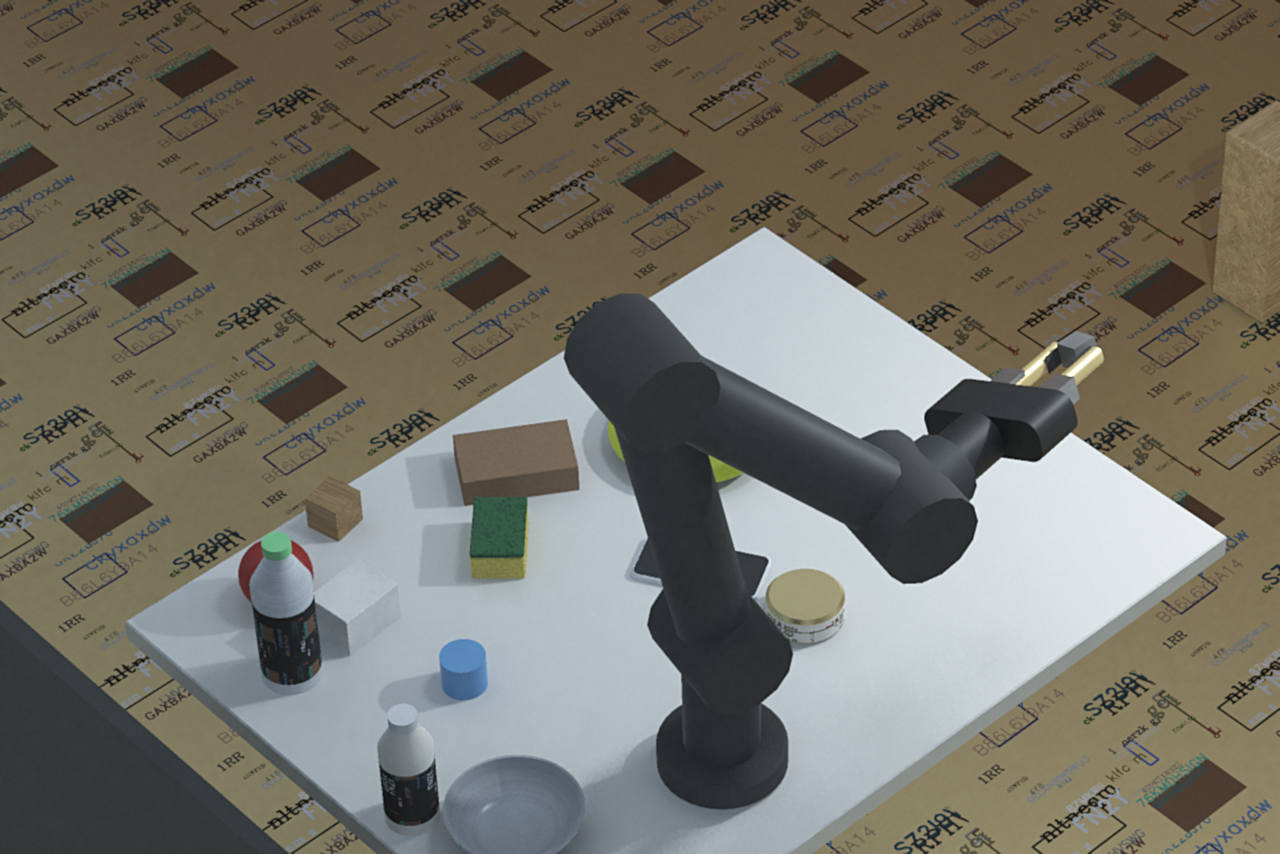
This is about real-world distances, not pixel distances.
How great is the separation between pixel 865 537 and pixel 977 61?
2.563m

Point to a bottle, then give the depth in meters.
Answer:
[285, 619], 4.218 meters

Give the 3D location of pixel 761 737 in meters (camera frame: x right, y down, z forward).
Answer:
(0.124, 0.318, 4.183)

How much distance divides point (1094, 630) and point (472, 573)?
669 millimetres

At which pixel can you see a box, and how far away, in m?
(516, 461), 4.494 m

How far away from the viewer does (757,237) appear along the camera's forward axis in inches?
189.71

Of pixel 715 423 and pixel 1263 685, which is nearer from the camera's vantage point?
pixel 715 423

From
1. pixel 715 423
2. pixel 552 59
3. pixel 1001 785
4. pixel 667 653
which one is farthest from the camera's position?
pixel 552 59

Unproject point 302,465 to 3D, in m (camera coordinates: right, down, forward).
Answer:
(-0.472, 0.054, 5.715)

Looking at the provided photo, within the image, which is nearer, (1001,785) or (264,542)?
(264,542)

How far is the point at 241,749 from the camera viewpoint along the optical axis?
5322mm

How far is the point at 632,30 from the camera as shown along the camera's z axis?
6427 millimetres

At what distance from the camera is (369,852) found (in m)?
5.185

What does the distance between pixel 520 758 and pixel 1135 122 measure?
2371 mm

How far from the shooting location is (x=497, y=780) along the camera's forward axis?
4.173 m

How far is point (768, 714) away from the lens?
13.801 feet

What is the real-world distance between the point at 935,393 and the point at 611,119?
175.2cm

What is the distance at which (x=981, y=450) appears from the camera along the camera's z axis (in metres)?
3.959

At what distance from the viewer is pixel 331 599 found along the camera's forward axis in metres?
4.325
